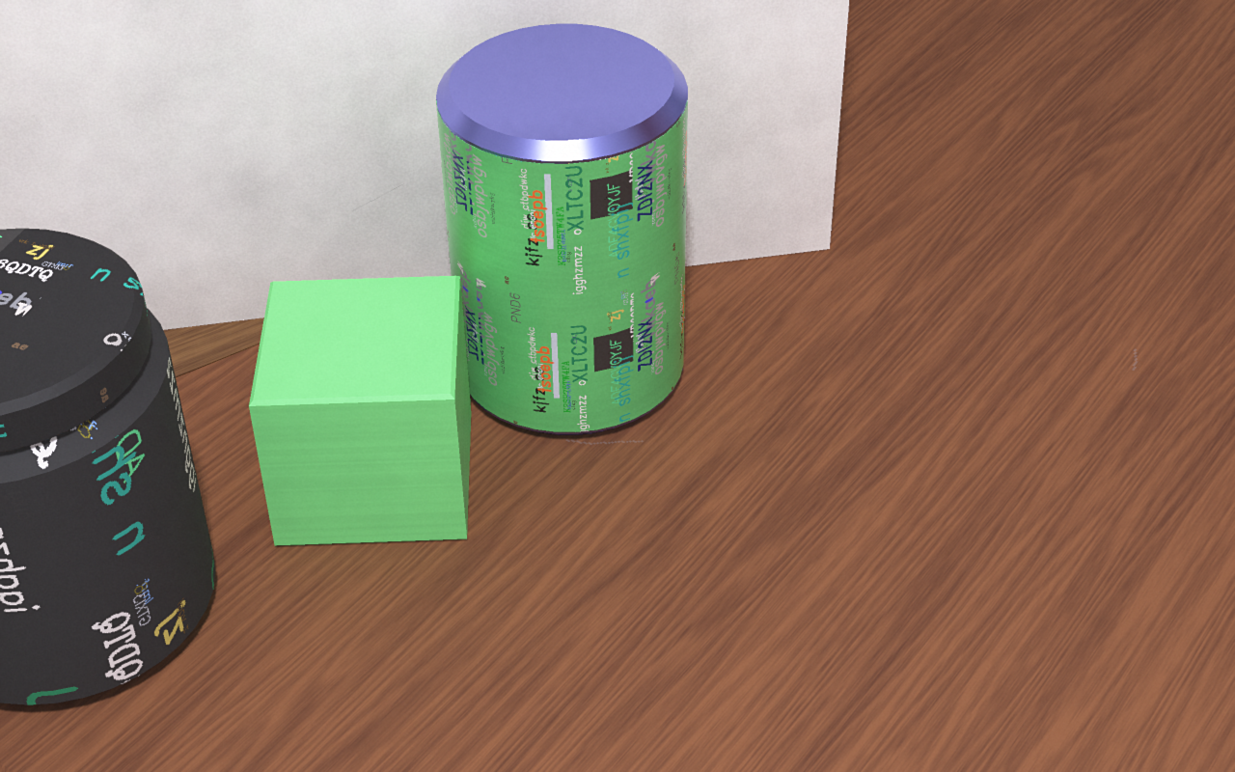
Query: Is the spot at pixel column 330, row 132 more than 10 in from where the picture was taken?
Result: yes
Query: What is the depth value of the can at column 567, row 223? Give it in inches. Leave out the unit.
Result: 21
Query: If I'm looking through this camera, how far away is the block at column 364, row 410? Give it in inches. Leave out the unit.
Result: 20
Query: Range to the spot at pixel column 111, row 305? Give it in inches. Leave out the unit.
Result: 18
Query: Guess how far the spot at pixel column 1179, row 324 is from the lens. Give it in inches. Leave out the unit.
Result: 25
